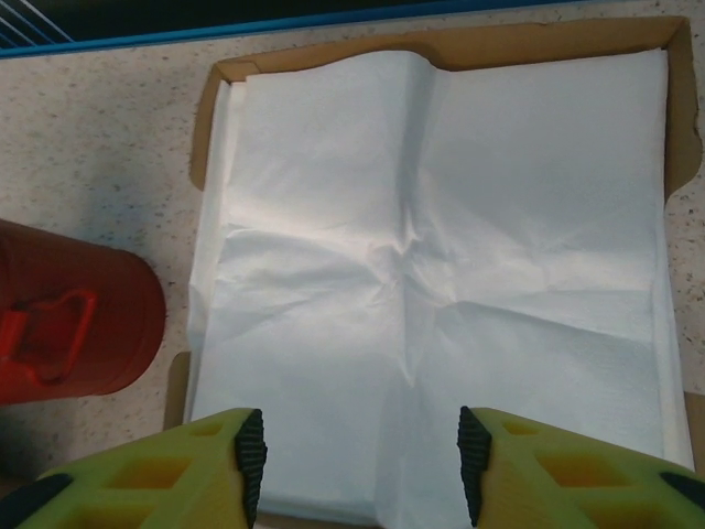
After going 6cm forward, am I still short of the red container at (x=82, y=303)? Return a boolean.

True

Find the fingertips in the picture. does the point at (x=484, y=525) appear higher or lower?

In the picture, the point at (x=484, y=525) appears lower than the fingertips.

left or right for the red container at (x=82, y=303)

left

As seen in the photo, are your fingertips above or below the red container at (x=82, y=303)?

In the photo, the fingertips are below the red container at (x=82, y=303).

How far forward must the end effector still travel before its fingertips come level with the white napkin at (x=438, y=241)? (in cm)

It's 10.6cm.

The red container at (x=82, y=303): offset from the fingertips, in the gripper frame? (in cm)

You'd move 12.7cm to the left, 2.9cm down and 10.0cm forward.

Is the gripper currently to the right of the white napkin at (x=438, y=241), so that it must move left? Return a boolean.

False

